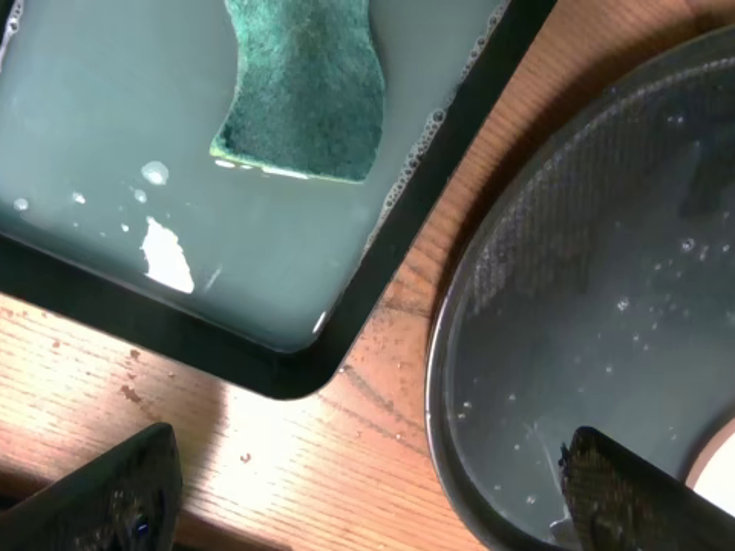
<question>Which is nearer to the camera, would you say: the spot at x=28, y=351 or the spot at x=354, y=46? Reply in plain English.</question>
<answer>Should be the spot at x=354, y=46.</answer>
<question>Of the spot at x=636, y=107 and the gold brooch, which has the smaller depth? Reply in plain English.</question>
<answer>This photo doesn't show any gold brooch.</answer>
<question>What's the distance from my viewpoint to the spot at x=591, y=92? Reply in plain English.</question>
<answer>I'd say 24.0 centimeters.</answer>
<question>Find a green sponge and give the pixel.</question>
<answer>x=300, y=84</answer>
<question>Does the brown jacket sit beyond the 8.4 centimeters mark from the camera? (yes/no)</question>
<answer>This photo doesn't show any brown jacket.</answer>
